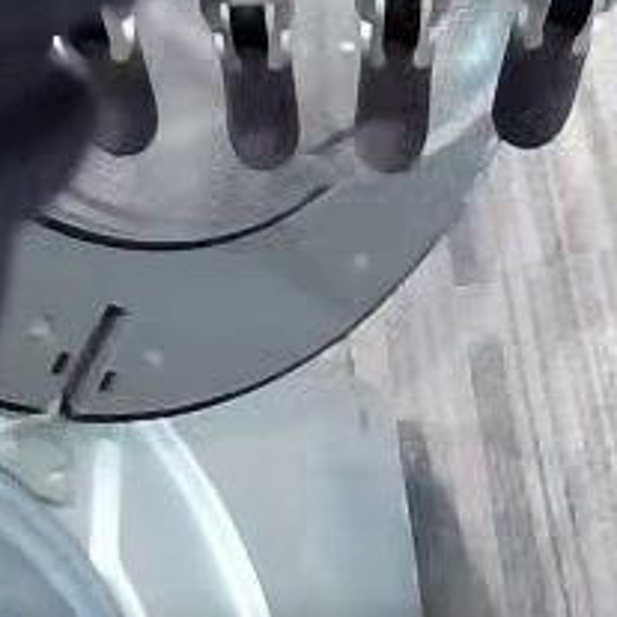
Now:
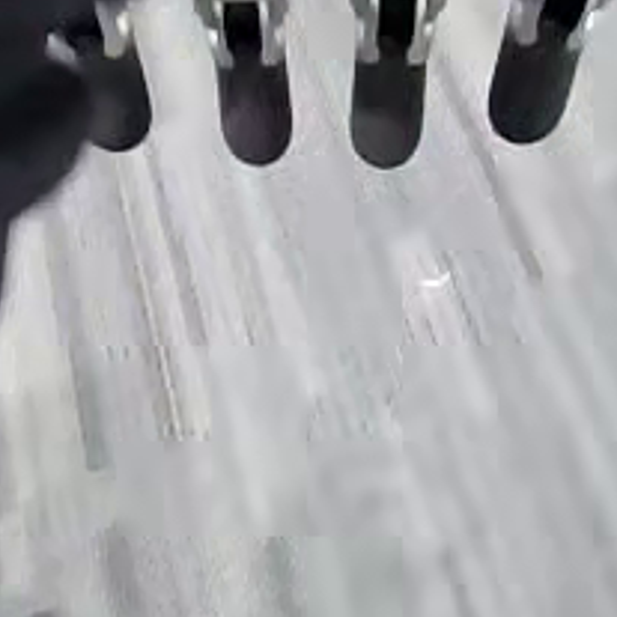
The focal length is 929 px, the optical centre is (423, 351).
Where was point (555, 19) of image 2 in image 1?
on the gripper
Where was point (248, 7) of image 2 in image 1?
on the gripper
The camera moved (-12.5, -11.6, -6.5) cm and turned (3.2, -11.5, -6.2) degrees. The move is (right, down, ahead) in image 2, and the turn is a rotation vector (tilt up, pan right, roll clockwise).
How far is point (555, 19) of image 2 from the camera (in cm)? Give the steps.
Same point in image 1: it moves with the camera, so can't triangulate
Estimated depth ≈ 17.0 cm
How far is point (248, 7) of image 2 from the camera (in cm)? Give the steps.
Same point in image 1: it moves with the camera, so can't triangulate
Estimated depth ≈ 14.8 cm
